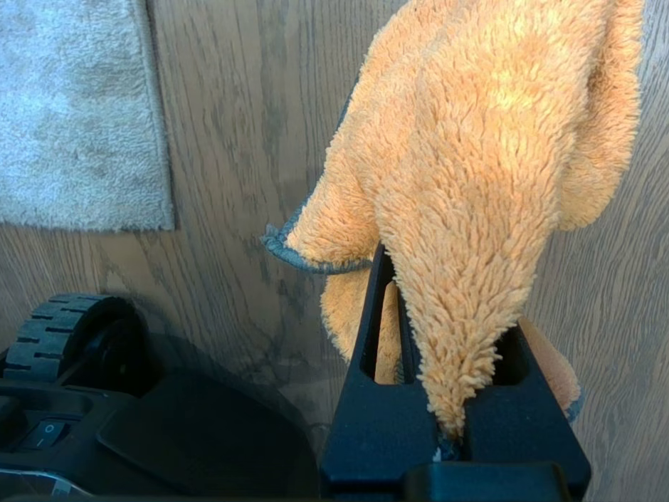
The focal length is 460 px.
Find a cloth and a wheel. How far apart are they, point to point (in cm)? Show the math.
Cloth: at (53, 152), depth ≈ 42.9 cm
Wheel: at (72, 326), depth ≈ 42.3 cm
Difference in the image plane ≈ 16.6 cm
Depth difference = 42.9 - 42.3 = 0.6 cm
Total distance = sqrt(difference in the image plane^2 + depth difference^2) = sqrt(16.6^2 + 0.6^2) = 16.6 cm
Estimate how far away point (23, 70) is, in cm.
40.5
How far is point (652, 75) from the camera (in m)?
0.399
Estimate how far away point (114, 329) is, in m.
0.483
